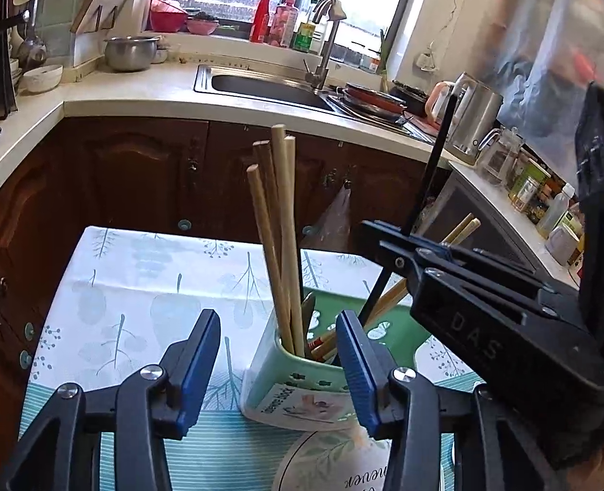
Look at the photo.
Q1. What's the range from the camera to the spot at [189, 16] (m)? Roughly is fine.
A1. ~0.79 meters

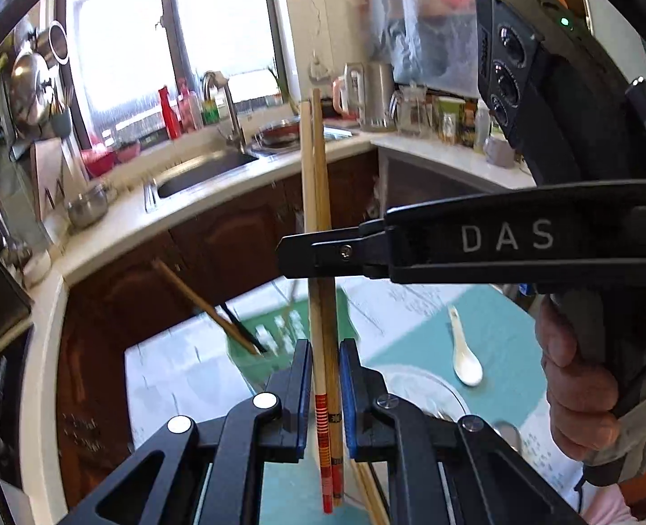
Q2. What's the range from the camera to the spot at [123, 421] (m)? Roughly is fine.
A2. ~0.46 meters

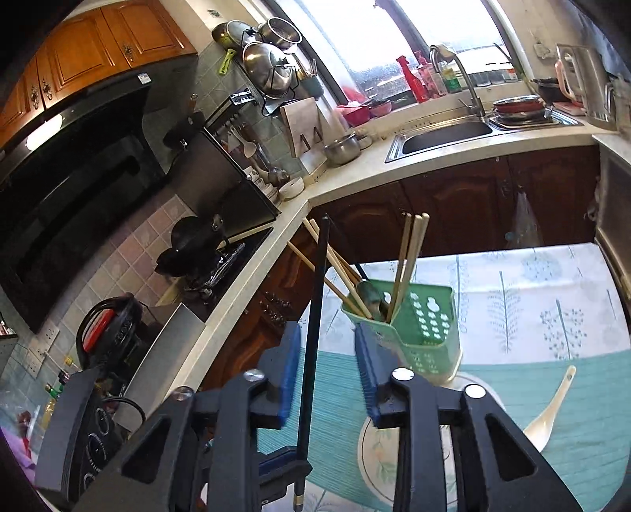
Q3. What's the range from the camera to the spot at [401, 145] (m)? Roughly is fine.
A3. ~0.86 meters

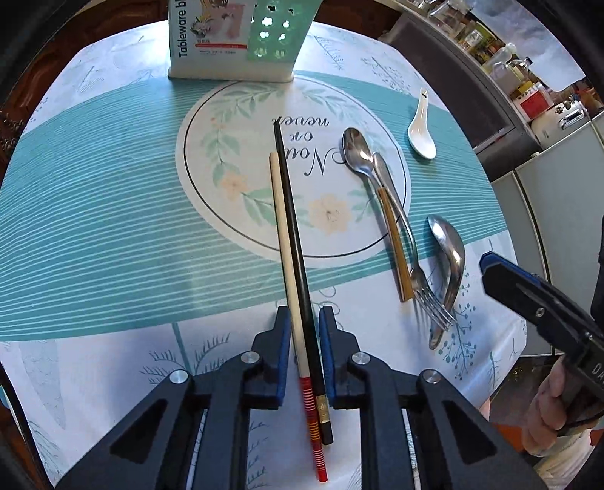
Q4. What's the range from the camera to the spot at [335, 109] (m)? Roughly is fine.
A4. ~0.19 meters

